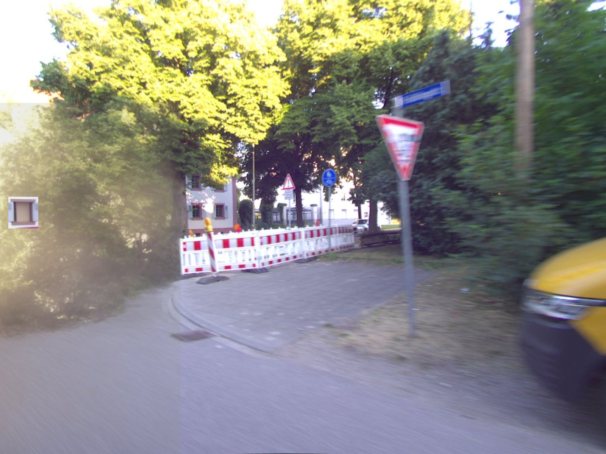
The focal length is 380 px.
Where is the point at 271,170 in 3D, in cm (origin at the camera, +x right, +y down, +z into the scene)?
(-261, -459, 3136)

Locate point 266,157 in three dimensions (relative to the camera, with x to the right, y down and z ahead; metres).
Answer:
(-2.90, -5.37, 29.90)

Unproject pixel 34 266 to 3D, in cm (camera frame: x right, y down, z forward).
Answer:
(-1012, 145, 1385)

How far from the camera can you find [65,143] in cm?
1882

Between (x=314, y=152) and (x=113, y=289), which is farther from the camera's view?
(x=314, y=152)

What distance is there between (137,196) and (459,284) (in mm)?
32023

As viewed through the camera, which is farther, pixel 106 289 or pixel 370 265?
pixel 370 265

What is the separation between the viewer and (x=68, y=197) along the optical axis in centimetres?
2916

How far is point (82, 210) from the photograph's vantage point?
29.9 meters

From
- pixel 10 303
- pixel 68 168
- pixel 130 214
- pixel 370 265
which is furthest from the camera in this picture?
pixel 130 214

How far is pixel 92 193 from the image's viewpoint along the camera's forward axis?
3062cm

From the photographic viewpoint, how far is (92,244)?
51.7 feet

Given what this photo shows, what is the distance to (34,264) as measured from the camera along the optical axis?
14.7m

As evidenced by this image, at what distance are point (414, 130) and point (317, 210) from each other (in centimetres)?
5274

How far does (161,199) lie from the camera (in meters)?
35.6

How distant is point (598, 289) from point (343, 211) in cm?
5949

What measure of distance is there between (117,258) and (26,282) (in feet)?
19.9

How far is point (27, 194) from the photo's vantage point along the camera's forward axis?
26966 mm

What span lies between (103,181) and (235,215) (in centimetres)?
1397

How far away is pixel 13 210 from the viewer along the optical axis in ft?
86.3

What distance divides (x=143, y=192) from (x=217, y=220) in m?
9.06

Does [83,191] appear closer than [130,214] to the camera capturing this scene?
Yes

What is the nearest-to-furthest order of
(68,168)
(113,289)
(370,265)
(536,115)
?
(536,115), (113,289), (370,265), (68,168)
